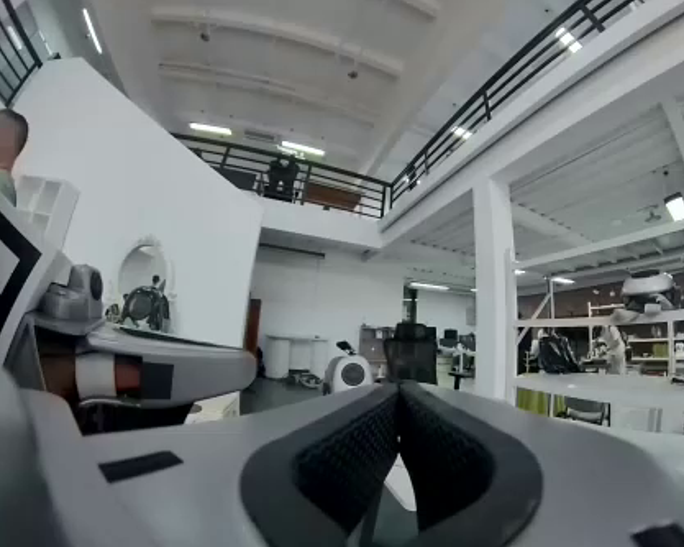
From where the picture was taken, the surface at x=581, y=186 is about one hundred seventy-seven centimetres away.
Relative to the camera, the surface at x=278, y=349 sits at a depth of four hundred forty-one centimetres.
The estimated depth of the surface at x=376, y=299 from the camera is five hundred thirty-one centimetres.
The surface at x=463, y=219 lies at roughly three hundred nine centimetres from the camera.
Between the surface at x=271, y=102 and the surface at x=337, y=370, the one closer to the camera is the surface at x=337, y=370.
